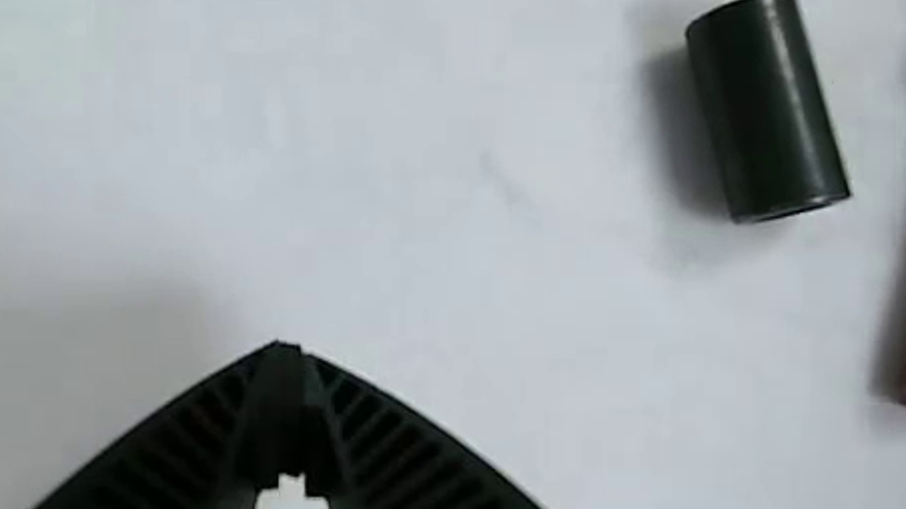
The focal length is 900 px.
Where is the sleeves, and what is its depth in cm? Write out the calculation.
Location: (770, 109)
Endpoints: (733, 0), (792, 212)
Size in pixels = √((792 − 733)² + (212 − 0)²) = 220 px
Physical size ≈ 3.5 cm
Depth = focal length × physical size ÷ size in pixels = 900 × 3.5 ÷ 220 = 14.3 cm
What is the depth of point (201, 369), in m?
0.155
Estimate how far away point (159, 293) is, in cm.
15.7
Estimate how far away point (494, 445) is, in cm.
15.3
